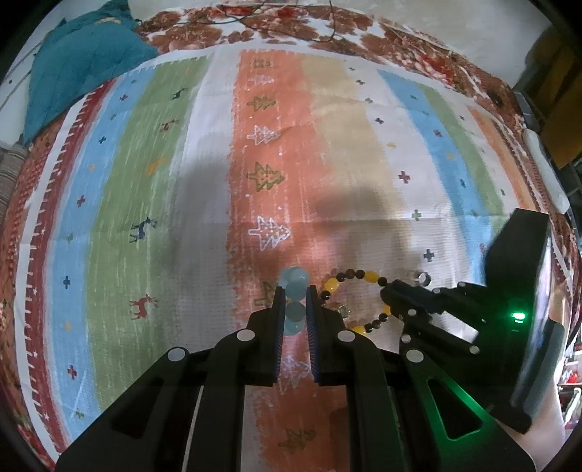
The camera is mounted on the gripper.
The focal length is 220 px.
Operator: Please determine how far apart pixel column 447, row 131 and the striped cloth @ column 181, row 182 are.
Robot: Around 504 mm, point to point.
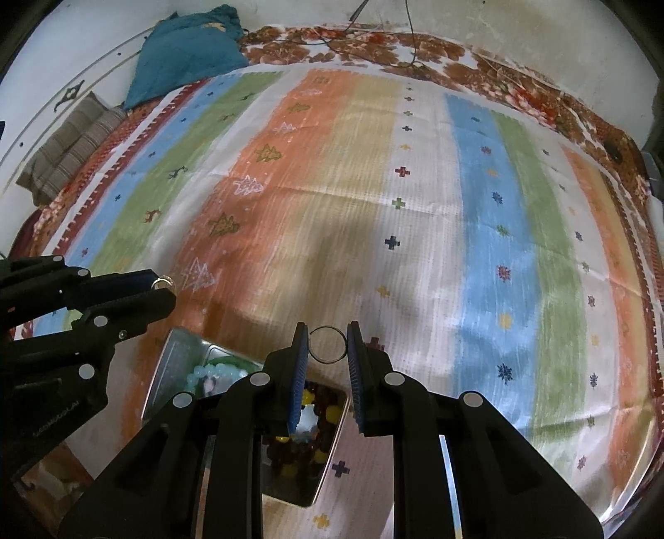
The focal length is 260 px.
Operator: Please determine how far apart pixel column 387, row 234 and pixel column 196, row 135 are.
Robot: Around 390 mm, point to point.
